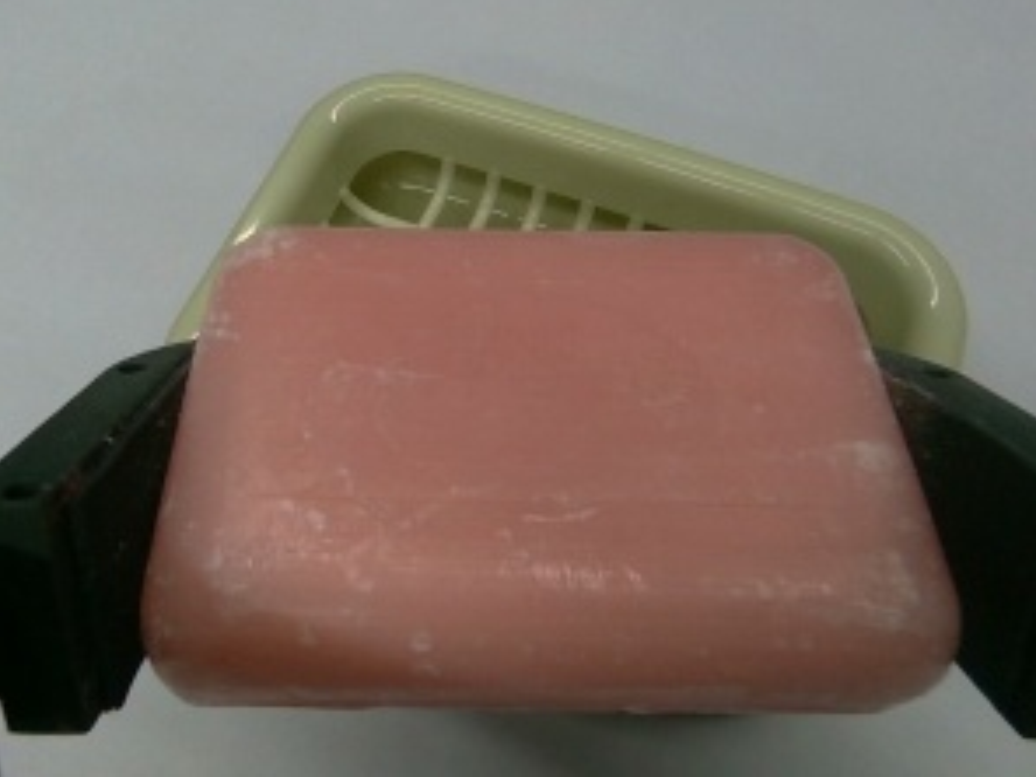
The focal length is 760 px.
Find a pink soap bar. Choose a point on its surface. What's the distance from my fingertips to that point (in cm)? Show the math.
Where the fingertips would meet: at (517, 400), depth ≈ 11.2 cm
Pink soap bar: at (544, 495), depth ≈ 7.0 cm
Ahead = object depth - fingertip depth = 7.0 - 11.2 = -4.2 cm
Right of the fingertips ≈ -0.1 cm
Down from the fingertips ≈ 0.6 cm
Total distance = √(ahead² + right² + down²) = √((-4.2)² + (-0.1)² + 0.6²) = 4.2 cm
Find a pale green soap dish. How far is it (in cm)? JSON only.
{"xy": [414, 155], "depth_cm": 15.5}
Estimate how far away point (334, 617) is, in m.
0.064
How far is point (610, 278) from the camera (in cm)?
8.3
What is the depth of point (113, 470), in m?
0.069
